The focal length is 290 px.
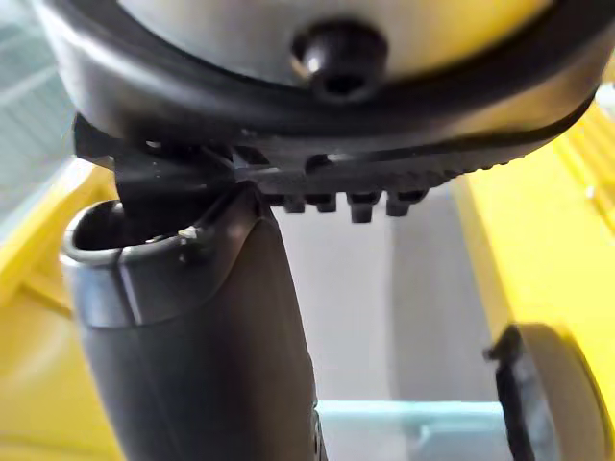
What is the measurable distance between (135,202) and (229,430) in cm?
5.3

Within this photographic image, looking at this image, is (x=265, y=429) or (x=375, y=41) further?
(x=265, y=429)

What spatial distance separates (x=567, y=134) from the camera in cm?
22.4

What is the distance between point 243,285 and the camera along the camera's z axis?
6.0cm

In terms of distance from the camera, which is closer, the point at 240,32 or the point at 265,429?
the point at 240,32

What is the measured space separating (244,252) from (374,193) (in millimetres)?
55

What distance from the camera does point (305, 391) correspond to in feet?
0.274

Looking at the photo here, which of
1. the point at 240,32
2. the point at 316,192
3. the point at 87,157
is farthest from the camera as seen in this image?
the point at 316,192

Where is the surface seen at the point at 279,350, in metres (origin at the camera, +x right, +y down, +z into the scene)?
(-0.008, 0.028, 0.071)

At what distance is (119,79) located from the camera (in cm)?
4.9

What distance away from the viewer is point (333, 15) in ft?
0.144

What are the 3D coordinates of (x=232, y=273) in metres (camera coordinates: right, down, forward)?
(-0.016, 0.008, 0.058)

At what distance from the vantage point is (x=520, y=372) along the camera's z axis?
0.756ft

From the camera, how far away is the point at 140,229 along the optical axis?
64mm

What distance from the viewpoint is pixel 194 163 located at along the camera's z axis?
0.210ft

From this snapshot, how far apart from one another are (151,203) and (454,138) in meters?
0.066

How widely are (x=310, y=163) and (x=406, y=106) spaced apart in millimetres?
24

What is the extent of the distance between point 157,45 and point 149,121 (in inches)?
0.55

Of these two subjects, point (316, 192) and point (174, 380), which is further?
point (316, 192)

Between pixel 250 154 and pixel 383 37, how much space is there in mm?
34

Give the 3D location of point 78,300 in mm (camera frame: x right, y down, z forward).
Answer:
(-42, 12, 51)

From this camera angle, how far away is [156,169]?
63 millimetres

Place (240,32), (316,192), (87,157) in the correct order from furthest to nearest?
(316,192) → (87,157) → (240,32)
